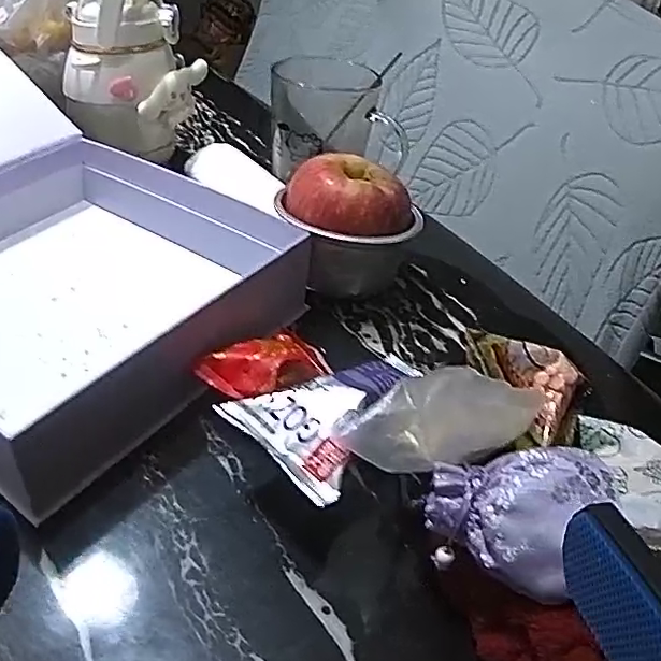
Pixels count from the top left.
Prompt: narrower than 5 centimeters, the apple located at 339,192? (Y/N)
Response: N

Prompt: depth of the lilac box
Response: 42.0 centimeters

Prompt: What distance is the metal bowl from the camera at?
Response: 40.2 centimeters

